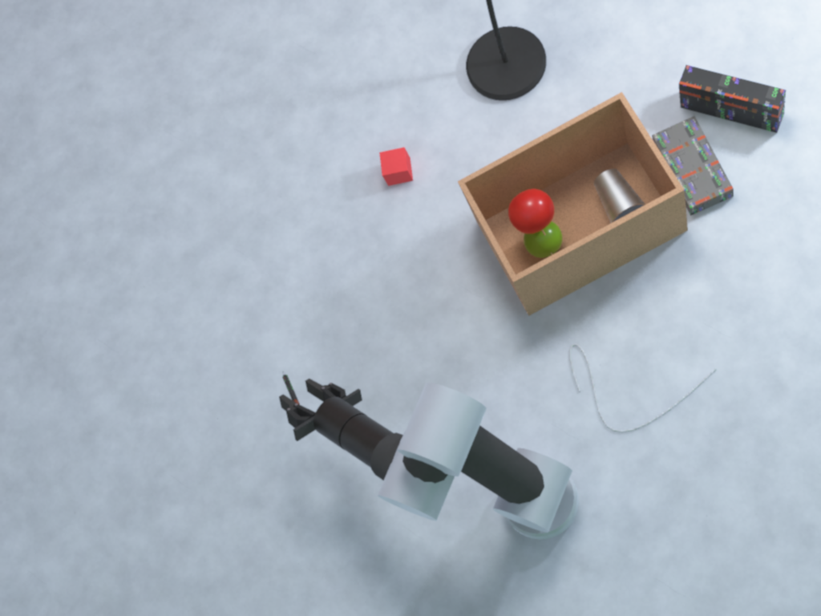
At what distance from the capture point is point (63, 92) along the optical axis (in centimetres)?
261.4

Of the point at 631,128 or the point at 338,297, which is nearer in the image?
the point at 631,128

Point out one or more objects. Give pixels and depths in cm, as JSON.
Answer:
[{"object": "box", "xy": [693, 164], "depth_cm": 223.9}]

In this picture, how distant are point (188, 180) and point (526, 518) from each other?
936mm

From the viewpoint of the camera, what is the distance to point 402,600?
7.056ft

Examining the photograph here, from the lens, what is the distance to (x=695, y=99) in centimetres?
225.9

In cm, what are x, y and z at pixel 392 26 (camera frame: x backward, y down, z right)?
(-249.5, -52.2, -3.3)

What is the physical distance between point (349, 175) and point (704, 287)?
26.01 inches

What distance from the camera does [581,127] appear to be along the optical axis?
7.172 feet

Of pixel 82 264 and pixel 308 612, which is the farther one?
pixel 82 264

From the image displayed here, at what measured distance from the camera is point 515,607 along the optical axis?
210.7cm

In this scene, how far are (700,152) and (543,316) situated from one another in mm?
377

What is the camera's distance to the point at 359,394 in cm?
209.2

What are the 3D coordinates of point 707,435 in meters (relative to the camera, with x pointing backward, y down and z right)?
(-2.125, 0.201, 0.469)

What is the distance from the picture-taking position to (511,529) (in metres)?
2.147

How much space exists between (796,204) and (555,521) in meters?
0.658

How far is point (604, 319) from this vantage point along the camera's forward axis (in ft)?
7.293
